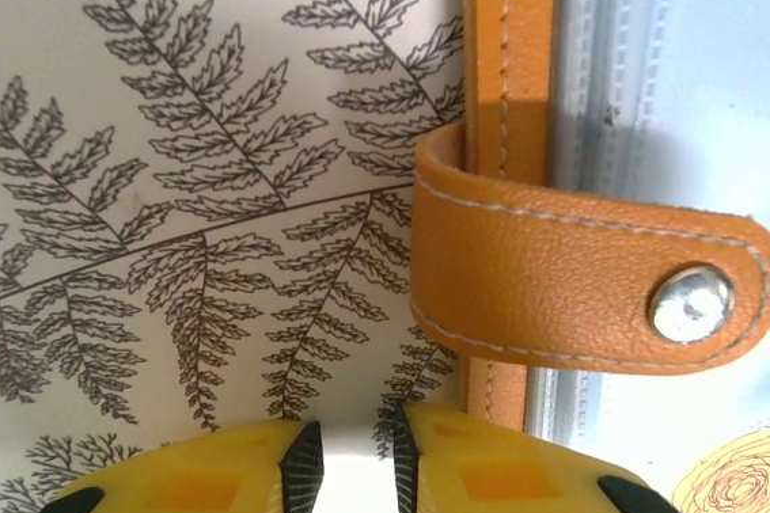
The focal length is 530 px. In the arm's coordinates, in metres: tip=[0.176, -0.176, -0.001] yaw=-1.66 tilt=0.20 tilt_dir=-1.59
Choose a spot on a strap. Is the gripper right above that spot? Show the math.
Strap: pixel (533, 276)
Going straight down, the gripper lands at: (350, 423)
Offset right in the picture ≈ 0.015 m
Offset up in the picture ≈ 0.041 m
Picture right, in the arm's axes = (cos(yaw), sin(yaw)) = (cos(-1.66), sin(-1.66)) = (-0.089, -0.996)
Picture up, in the arm's axes = (-sin(yaw), cos(yaw)) = (0.996, -0.089)
Move = offset right × picture right + offset up × picture up = 0.015 × (-0.089, -0.996) + 0.041 × (0.996, -0.089) = (0.040, -0.019) m
Goal = tip + move = (0.176, -0.176) + (0.040, -0.019) = (0.216, -0.195) m
Distance to move = √(0.040² + (-0.019)²) = 0.044 m
Lined up (within 0.02 m)? 0.044 ≥ 0.02, so no
